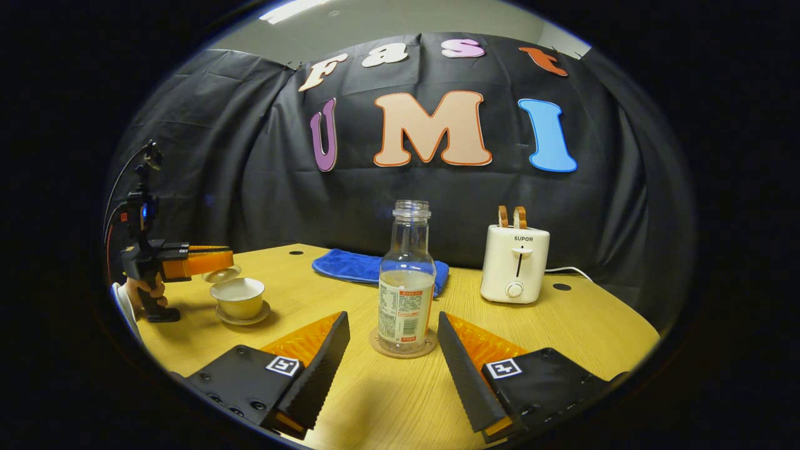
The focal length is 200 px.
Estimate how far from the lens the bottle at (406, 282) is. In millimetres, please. 176 millimetres
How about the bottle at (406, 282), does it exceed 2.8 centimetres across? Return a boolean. true
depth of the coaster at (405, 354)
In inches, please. 7.4 inches
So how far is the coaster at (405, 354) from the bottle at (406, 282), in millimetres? 107 millimetres
